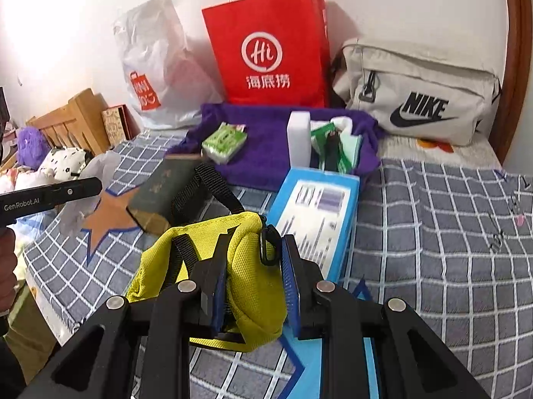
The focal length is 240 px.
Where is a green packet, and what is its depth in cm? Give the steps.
Position in the image: (220, 147)
Edge pixels: (215, 131), (237, 151)
Size in the image = sqrt((237 - 215)^2 + (151 - 131)^2) = 30 px
Real size ≈ 5.5 cm
Distance = focal length * real size / size in the image = 240 * 5.5 / 30 = 44.0 cm
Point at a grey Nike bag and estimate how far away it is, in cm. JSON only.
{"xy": [421, 92], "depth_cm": 32.4}
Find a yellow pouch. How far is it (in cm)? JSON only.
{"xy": [254, 288], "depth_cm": 10.1}
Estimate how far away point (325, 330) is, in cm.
6.2
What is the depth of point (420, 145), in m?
0.368
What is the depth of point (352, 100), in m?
0.423
